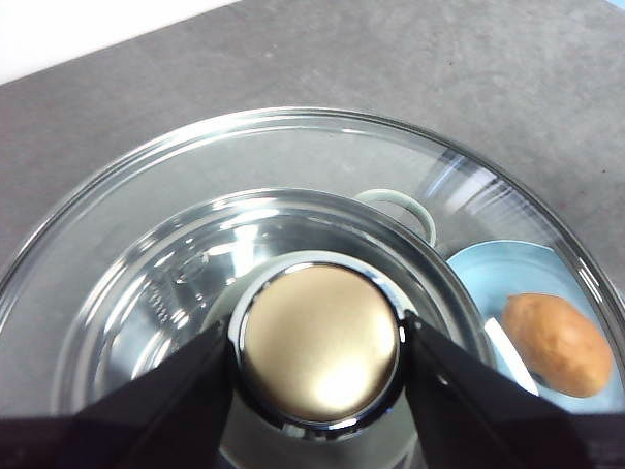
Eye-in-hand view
Query: Give me the direct distance from the potato located at <559, 343> to the point located at <178, 294>. In metres, please. Answer in a sentence.
Result: I'd say 0.314 metres.
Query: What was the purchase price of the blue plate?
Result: The photo cannot show that.
Query: Nearer to camera: the point at <383, 343>, or the plate located at <476, 274>? Answer in a sentence.
Result: That would be the point at <383, 343>.
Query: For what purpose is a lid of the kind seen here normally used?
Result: It is normally used to cover a pot or pan during cooking.
Query: what depth is the point at <522, 68> at
In metres, please. Tell me briefly.
Result: Estimated at 0.657 metres.
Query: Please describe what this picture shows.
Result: The picture shows a transparent lid with a beige-topped knob between dark gripper fingers, with a brown potato-like item on a blue plate to the right and a dark grey surface beneath.
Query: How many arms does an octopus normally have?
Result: An octopus normally has eight arms.
Query: What margin of depth does the potato located at <559, 343> have over the point located at <178, 294> (metres)? Tell me briefly.
Result: Around 0.190 metres, I think.
